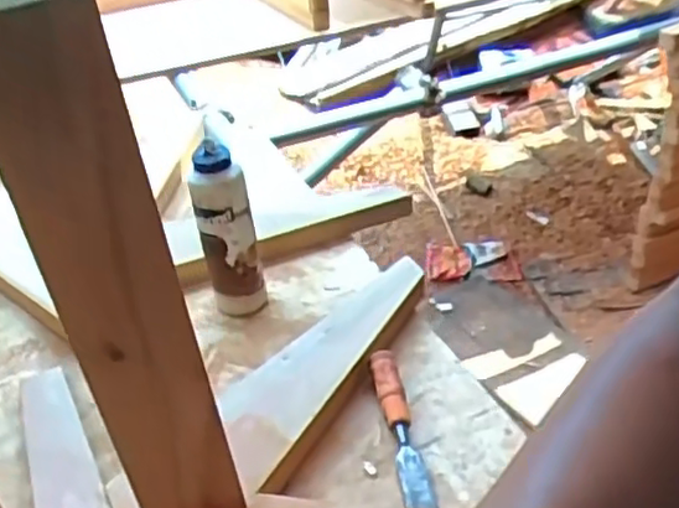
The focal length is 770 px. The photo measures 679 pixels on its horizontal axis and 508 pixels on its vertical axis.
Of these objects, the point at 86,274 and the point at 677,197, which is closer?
the point at 86,274

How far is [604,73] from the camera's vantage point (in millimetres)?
2759

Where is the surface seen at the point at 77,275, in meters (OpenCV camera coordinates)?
(-0.157, 0.013, 0.458)

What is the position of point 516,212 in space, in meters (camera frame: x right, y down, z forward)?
(0.550, -0.129, 2.428)

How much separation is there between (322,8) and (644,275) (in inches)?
45.52

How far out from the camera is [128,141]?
16.81 inches

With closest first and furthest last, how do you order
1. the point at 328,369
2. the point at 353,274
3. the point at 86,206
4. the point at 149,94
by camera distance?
the point at 86,206 → the point at 328,369 → the point at 353,274 → the point at 149,94

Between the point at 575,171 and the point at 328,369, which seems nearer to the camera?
the point at 328,369

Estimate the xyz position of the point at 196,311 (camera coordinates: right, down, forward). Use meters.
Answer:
(-0.164, 0.066, 0.881)

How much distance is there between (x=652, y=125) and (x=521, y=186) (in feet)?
1.78

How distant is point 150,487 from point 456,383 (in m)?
0.33

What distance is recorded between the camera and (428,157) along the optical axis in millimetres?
2582

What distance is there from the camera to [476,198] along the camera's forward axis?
247.2cm

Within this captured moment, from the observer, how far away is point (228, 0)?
5.680ft

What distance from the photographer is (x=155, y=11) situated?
5.929ft

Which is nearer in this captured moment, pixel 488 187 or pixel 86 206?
pixel 86 206

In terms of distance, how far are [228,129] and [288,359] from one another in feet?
2.02

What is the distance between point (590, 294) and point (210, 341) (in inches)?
59.40

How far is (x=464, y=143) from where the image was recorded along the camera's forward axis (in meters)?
2.64

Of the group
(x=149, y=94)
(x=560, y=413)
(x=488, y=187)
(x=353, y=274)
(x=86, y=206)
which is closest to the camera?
(x=560, y=413)

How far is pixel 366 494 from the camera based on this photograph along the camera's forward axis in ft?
2.19

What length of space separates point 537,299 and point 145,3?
4.160 ft

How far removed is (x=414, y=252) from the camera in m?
2.46
